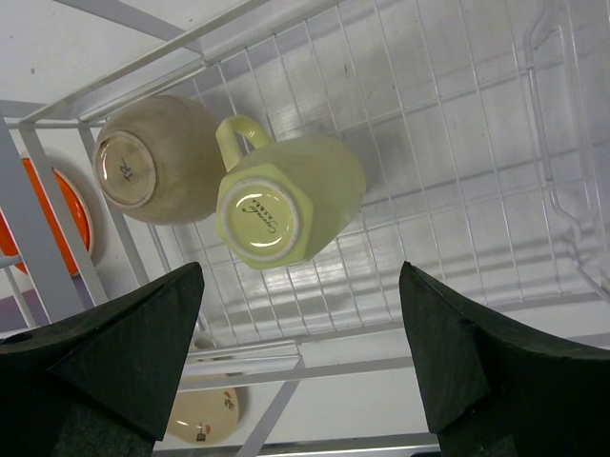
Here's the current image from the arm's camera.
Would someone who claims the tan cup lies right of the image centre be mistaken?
yes
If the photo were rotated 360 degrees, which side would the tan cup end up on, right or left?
left
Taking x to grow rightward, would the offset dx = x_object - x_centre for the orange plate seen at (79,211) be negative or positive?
negative
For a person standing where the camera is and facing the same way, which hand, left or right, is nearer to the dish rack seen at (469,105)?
right
